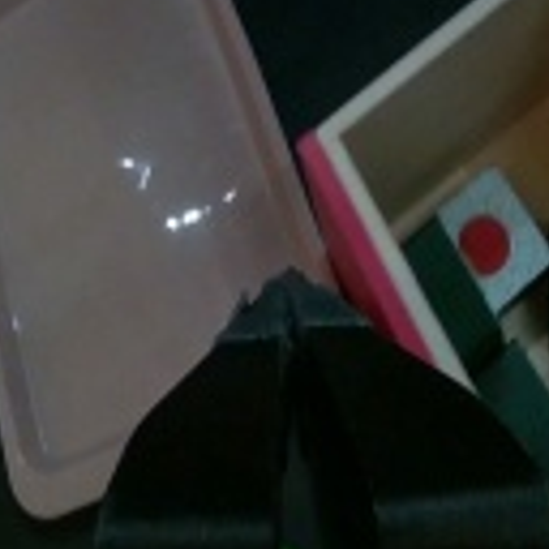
(1) What's the distance from my viewpoint to the point at (473,310)?
Solution: around 20.9cm
(2) What's the depth to the point at (19,293)?
Solution: around 29.9cm
(3) Camera-to-point at (40,15) range?
Solution: around 34.5cm
(4) Which object has the greater depth, the point at (443,190) or the point at (375,15)?
Solution: the point at (375,15)
(5) From where this photo was taken, how far away is the point at (152,255)?
Solution: around 29.5cm
(6) Judge whether the point at (143,259) lies more than 15cm away from the camera. Reply YES or NO.
Solution: YES
